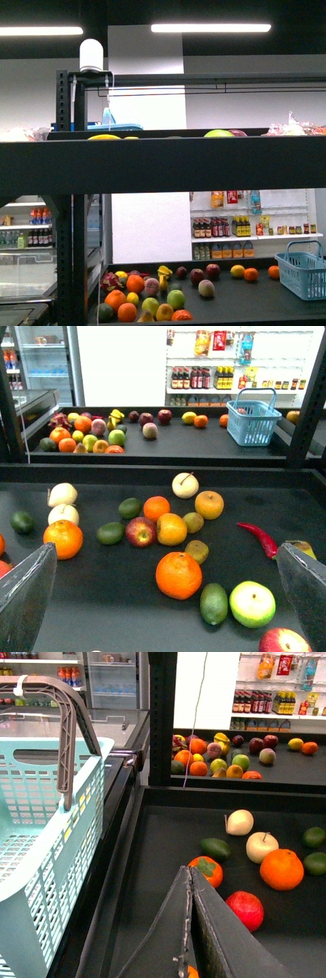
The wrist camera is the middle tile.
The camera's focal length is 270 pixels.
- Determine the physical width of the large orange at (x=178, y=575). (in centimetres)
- 9.5 centimetres, roughly.
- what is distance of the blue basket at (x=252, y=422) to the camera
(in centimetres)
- The blue basket at (x=252, y=422) sits about 125.6 centimetres away.
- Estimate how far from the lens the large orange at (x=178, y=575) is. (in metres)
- I'd estimate 0.545 metres.
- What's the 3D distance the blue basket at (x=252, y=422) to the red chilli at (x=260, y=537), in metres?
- Just about 0.731 metres.
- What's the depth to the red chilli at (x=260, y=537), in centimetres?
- Somewhere near 71.6 centimetres.
